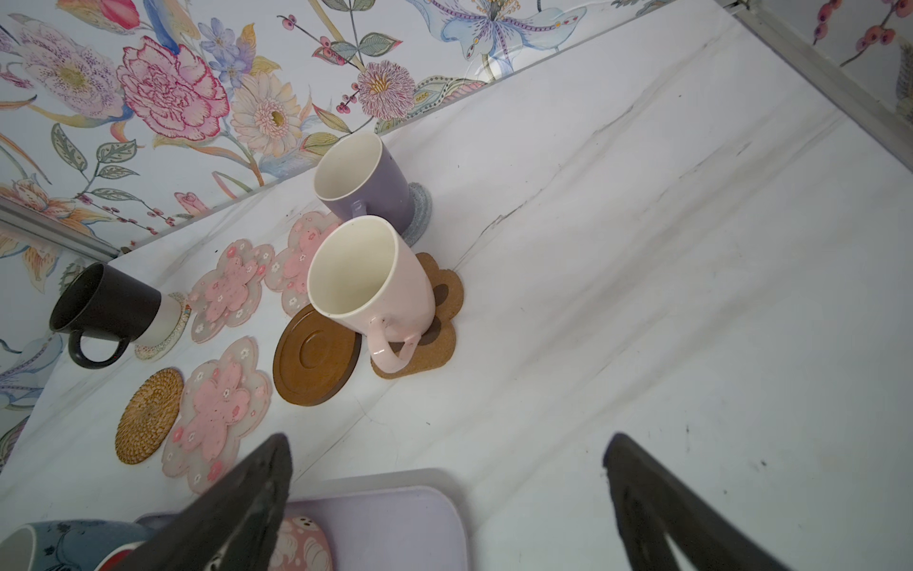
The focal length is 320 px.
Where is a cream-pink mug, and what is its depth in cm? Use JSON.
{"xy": [350, 268], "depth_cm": 27.6}
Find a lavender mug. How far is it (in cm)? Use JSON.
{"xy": [369, 187], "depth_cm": 31.0}
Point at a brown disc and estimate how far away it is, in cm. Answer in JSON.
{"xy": [150, 413], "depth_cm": 41.2}
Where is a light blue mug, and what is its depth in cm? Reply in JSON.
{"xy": [81, 544], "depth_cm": 25.3}
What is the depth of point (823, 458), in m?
0.18
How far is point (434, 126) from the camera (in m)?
0.46
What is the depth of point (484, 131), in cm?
41.2
